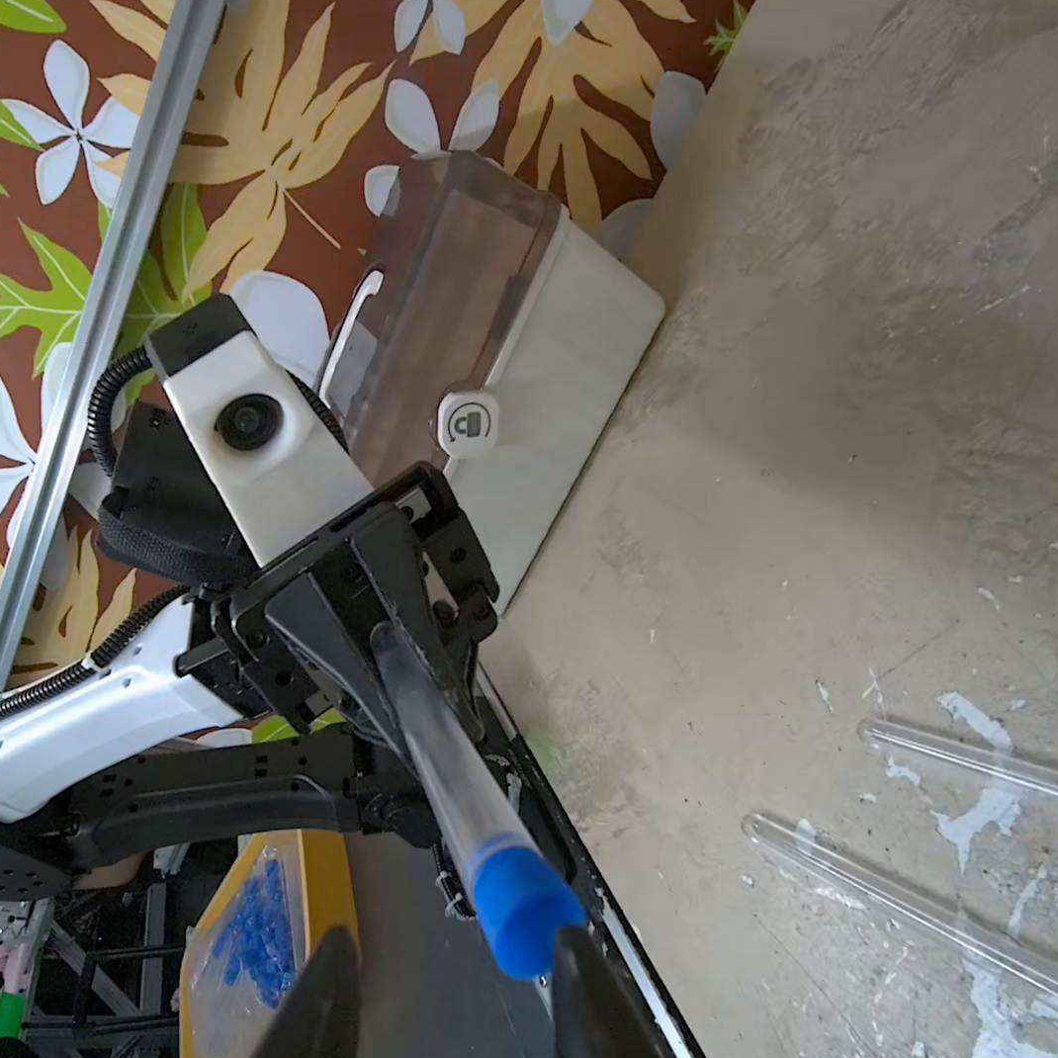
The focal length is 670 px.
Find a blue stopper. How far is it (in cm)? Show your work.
Location: (527, 905)
Opposite edges: (483, 932), (569, 889)
Size in the image = √((569 - 483)² + (932 - 889)²) = 96 px
Physical size ≈ 1.6 cm
Distance from the camera = focal length × physical size / size in the image = 670 × 1.6 / 96 = 11.2 cm
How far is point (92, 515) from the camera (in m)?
0.643
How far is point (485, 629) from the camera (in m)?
0.273
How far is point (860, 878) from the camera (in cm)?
32.7
